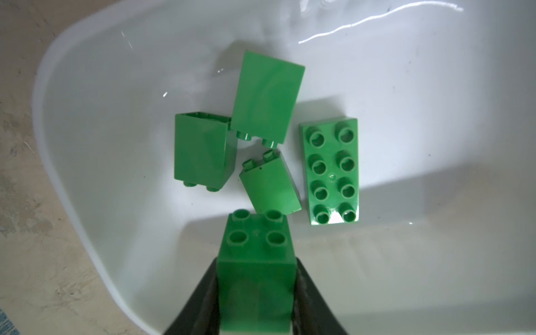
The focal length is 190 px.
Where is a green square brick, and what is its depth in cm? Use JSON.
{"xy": [270, 77], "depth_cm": 9.7}
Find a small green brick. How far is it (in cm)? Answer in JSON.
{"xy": [265, 176], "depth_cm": 12.9}
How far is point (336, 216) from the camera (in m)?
0.125
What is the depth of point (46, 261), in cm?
20.7
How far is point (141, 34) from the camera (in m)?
0.080
